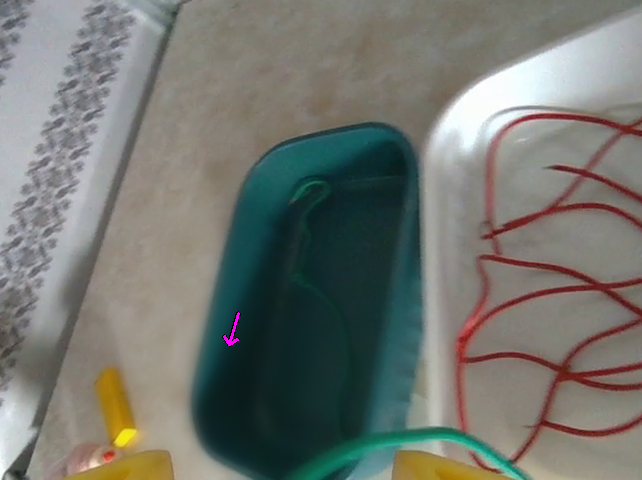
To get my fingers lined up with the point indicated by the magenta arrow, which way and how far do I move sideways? 3.9 cm to the left
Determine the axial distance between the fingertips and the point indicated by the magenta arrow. 27.6 cm
